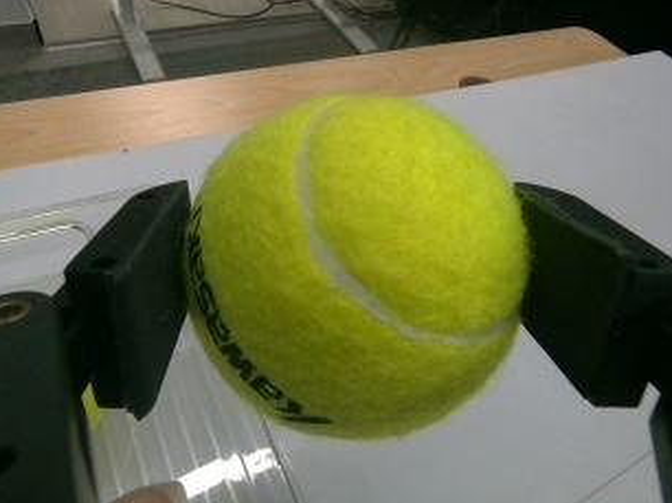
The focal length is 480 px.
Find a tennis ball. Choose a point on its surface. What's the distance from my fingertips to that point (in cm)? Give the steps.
Where the fingertips would meet: pixel (339, 236), depth ≈ 10.8 cm
Tennis ball: pixel (354, 264), depth ≈ 7.6 cm
Forward = object depth - fingertip depth = 7.6 - 10.8 = -3.2 cm
Right of the fingertips ≈ 0.1 cm
Down from the fingertips ≈ 0.6 cm
Distance = √(forward² + right² + down²) = √((-3.2)² + 0.1² + 0.6²) = 3.3 cm
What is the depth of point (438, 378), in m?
0.082
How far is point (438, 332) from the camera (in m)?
0.080
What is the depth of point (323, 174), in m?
0.079
